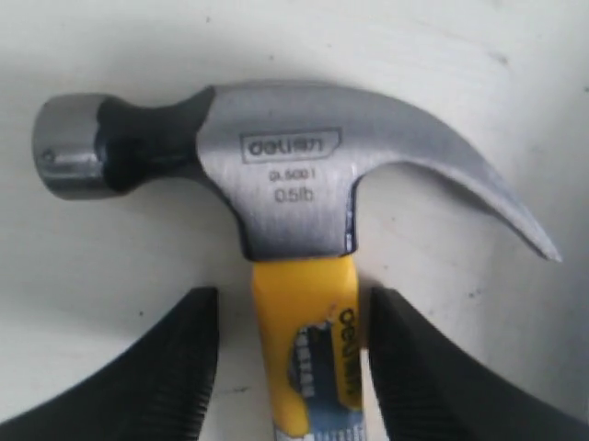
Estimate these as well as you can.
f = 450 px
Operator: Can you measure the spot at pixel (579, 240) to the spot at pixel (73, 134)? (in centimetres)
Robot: 12.3 cm
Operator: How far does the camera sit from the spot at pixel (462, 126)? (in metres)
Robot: 0.111 m
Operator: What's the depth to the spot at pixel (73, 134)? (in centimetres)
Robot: 8.8 cm
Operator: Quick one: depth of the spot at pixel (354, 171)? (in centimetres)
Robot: 8.9 cm
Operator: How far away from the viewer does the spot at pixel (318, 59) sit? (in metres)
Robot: 0.107 m
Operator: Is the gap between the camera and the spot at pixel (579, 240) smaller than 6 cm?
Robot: no
